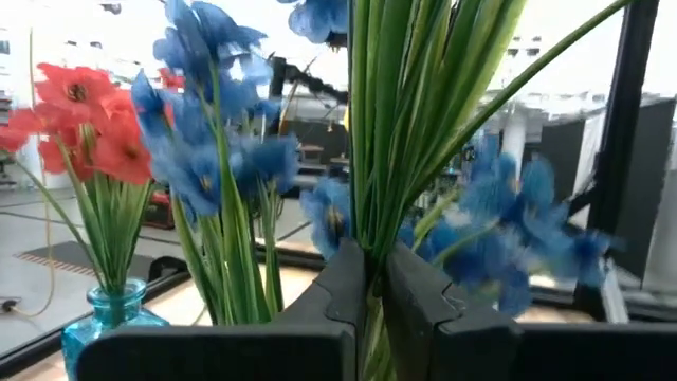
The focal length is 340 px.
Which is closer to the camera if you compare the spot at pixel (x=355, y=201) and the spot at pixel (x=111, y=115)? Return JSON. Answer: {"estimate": "spot at pixel (x=355, y=201)"}
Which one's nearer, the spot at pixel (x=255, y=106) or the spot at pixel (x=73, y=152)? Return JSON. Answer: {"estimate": "spot at pixel (x=255, y=106)"}
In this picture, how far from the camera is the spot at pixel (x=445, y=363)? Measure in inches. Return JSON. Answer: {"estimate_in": 2.4}
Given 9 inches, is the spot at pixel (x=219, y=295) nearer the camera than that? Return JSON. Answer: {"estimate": true}
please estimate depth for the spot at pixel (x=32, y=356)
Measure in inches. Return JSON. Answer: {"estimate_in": 14.9}
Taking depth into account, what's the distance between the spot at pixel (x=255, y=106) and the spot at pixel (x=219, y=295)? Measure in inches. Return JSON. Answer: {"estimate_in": 3.1}
